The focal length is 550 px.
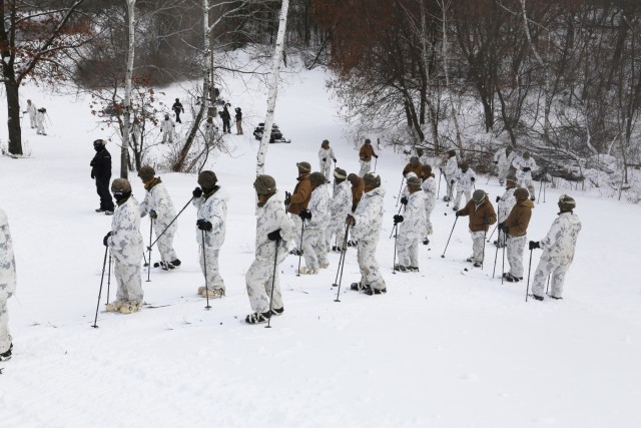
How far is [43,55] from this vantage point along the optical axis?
1705cm

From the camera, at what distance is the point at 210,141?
1739 centimetres

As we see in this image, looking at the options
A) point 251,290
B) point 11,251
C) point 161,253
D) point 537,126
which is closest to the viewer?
point 11,251

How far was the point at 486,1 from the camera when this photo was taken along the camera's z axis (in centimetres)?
2408

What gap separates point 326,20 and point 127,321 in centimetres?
3223

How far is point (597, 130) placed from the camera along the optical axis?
906 inches

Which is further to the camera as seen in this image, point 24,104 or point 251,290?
point 24,104

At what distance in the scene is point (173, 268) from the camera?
8781 millimetres

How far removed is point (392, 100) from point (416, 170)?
12.5m

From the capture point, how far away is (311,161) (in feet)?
71.6

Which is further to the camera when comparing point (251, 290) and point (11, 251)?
point (251, 290)

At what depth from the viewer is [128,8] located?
13336 millimetres

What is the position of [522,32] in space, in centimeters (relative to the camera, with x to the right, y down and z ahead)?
(920, -826, 2486)

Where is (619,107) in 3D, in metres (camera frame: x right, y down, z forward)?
(11.44, -4.06, 20.88)

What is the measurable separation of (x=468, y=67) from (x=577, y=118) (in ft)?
19.0

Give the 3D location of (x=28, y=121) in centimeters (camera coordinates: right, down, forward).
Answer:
(-1472, -465, 2752)

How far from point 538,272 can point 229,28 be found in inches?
1234

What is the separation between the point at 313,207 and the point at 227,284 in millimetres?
1916

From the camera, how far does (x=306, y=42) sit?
44.9 meters

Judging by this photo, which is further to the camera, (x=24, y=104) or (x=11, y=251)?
(x=24, y=104)

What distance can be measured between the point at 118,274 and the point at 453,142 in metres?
18.2

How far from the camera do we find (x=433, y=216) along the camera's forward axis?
15570 millimetres

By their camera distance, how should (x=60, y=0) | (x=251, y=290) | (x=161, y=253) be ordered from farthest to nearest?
(x=60, y=0), (x=161, y=253), (x=251, y=290)
